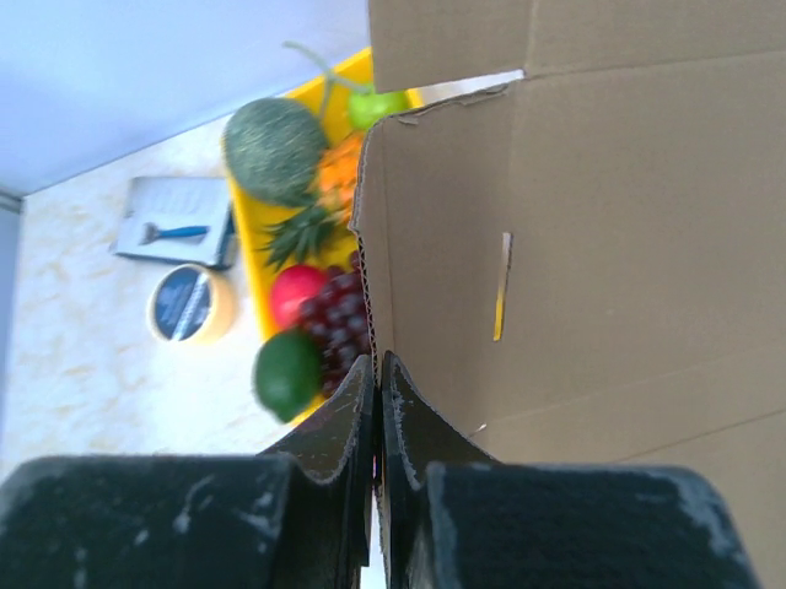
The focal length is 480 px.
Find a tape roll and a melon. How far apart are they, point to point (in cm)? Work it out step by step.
Tape roll: pixel (192, 306), depth ≈ 58.4 cm
Melon: pixel (274, 140), depth ≈ 49.6 cm
Difference across the image ≈ 21.1 cm
Depth difference = 58.4 − 49.6 = 8.8 cm
Straight-line distance = √(difference across the image² + depth difference²) = √(21.1² + 8.8²) = 22.9 cm
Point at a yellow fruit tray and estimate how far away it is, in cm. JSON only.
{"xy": [254, 215], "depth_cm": 56.8}
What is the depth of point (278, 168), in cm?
50.6
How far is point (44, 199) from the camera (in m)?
0.804
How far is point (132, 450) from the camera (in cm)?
61.9
